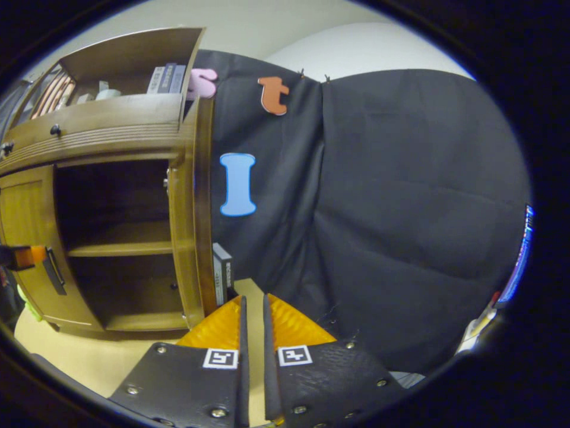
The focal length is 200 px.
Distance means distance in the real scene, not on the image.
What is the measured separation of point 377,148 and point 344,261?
0.591 meters

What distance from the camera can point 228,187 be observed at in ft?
2.517

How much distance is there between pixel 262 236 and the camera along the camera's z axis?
2.827ft

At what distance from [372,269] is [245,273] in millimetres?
586

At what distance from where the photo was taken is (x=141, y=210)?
0.567m

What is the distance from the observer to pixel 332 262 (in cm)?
88.8

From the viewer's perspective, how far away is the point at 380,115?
2.338 feet

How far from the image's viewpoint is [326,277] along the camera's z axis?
3.048 ft

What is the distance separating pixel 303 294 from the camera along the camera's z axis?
1039 mm

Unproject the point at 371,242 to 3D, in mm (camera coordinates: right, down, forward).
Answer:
(370, 129, 739)

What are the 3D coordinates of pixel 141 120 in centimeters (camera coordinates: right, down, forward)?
(-26.2, -21.1, 24.8)

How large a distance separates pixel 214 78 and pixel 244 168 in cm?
60.2

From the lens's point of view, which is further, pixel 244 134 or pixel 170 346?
pixel 244 134

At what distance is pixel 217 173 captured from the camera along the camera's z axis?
74.2 cm

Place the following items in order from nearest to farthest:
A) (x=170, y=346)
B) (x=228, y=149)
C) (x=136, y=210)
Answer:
(x=170, y=346) < (x=136, y=210) < (x=228, y=149)

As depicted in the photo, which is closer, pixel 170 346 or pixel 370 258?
pixel 170 346

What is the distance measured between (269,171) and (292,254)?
1.628ft
